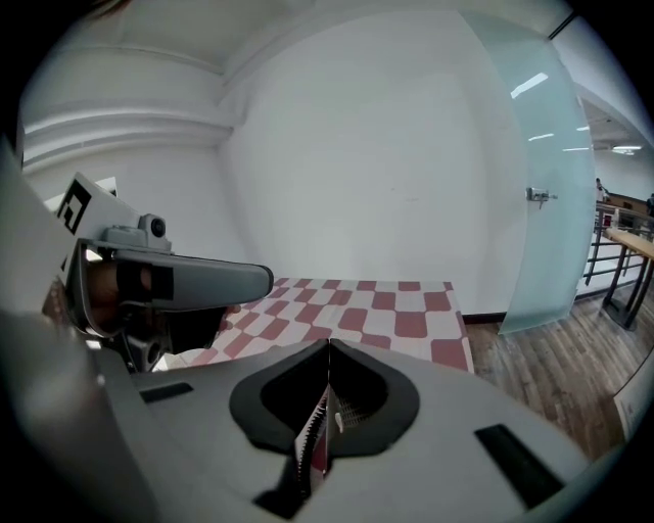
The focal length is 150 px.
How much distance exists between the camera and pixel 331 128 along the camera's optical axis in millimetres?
810

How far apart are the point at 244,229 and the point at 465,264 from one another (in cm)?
192.4

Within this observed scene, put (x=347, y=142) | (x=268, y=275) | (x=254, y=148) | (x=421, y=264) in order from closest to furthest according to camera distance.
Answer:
(x=268, y=275) → (x=347, y=142) → (x=421, y=264) → (x=254, y=148)

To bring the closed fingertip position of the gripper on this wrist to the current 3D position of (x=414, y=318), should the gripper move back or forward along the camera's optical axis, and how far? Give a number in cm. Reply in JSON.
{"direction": "forward", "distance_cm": 22.2}

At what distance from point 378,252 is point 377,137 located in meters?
0.739

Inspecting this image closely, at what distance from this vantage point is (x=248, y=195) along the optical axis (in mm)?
1283

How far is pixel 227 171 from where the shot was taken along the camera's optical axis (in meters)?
1.264

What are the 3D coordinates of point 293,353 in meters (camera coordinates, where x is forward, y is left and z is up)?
(0.084, 0.021, -0.055)

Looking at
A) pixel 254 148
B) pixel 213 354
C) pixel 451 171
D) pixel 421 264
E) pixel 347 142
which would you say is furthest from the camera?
pixel 254 148

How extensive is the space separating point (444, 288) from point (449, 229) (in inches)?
25.15

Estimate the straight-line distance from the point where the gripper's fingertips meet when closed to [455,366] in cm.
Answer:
27.3

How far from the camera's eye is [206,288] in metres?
0.075

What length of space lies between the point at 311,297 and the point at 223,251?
1.334 meters

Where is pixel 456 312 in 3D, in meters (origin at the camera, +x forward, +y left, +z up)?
(0.299, -0.306, -0.120)

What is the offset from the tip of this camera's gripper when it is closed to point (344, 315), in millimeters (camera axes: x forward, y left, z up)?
(298, -51, -91)

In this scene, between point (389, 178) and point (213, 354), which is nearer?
point (213, 354)

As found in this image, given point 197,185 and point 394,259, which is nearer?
point 394,259

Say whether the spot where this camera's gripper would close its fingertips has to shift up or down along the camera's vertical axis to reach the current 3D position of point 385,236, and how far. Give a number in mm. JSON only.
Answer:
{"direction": "up", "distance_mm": 222}

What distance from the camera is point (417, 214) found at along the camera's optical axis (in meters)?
0.848

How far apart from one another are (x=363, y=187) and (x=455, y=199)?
1.858 ft

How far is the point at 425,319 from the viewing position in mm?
315

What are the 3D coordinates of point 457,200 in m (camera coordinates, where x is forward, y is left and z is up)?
(0.719, -0.756, 0.361)

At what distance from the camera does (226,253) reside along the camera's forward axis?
1410mm

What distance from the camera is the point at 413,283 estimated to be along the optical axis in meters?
0.458

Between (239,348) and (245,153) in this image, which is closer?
(239,348)

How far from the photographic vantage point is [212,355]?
32.8 cm

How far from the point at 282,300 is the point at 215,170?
162.8cm
